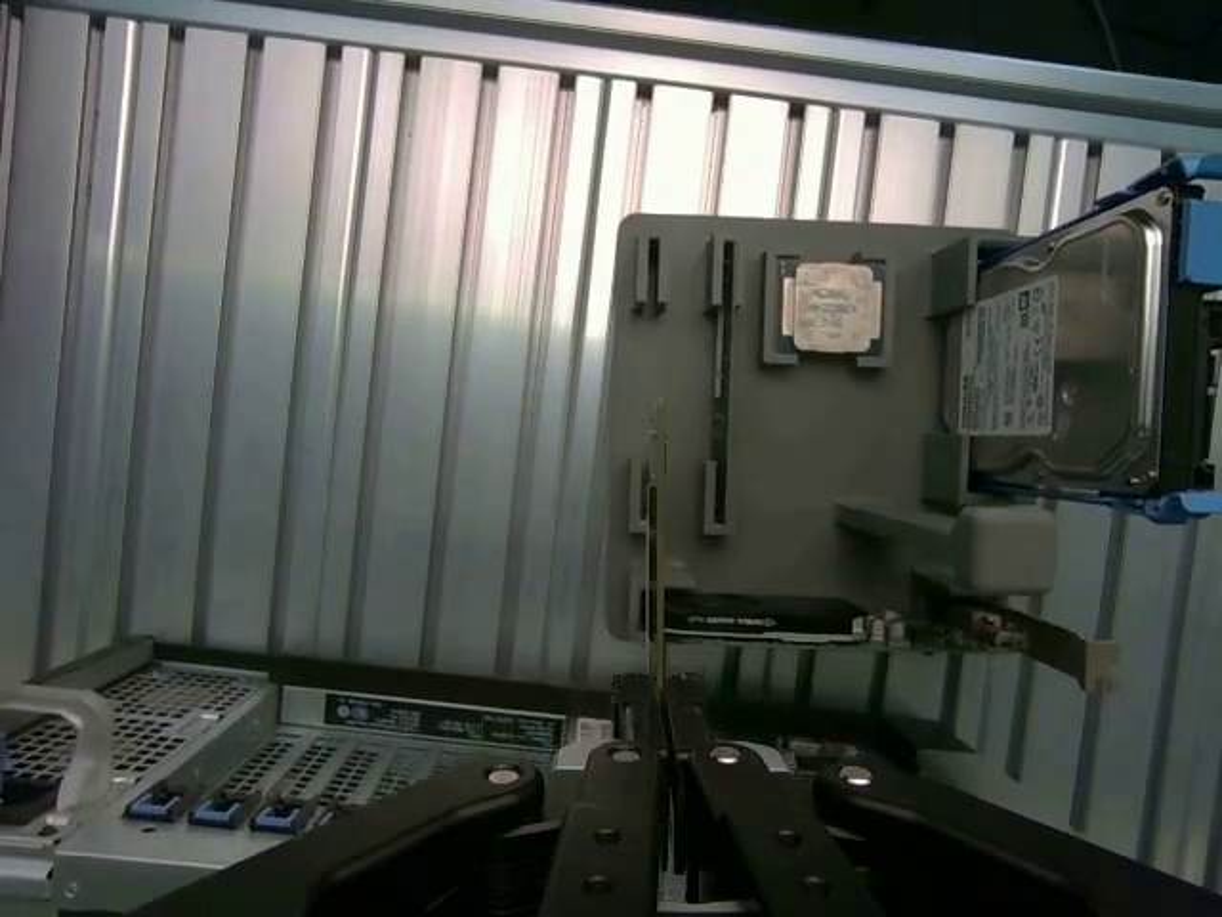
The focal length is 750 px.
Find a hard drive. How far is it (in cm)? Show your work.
Location: (1066, 396)
Edge pixels: (1069, 224), (1082, 493)
Size in pixels = sqrt((1082 - 1069)**2 + (493 - 224)**2) = 269 px
Real size ~ 10.6 cm
Distance from the camera = focal length * real size / size in pixels = 750 * 10.6 / 269 = 29.6 cm
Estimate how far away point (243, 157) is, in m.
0.383
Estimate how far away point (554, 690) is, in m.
0.377
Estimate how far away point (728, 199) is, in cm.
38.9
